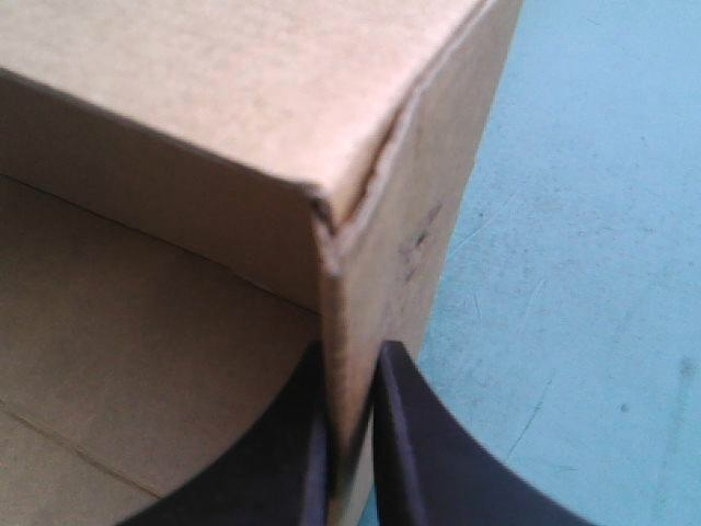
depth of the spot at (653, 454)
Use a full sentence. The spot at (653, 454) lies at roughly 0.228 m from the camera.
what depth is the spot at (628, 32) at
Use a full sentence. From the viewpoint of this photo, the spot at (628, 32) is 0.391 m away.
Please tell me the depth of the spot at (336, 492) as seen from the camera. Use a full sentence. The distance between the lens and the spot at (336, 492) is 0.109 m.
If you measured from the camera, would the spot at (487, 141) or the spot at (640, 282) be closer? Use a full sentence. Of the spot at (487, 141) and the spot at (640, 282), the one in front from the camera's view is the spot at (640, 282).
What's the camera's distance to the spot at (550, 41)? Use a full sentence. The camera sees the spot at (550, 41) at a depth of 0.386 m.
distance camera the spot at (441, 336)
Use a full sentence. From the lens, the spot at (441, 336) is about 0.259 m away.
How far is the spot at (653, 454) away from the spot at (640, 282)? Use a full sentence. The segment joining the spot at (653, 454) and the spot at (640, 282) has a length of 0.085 m.
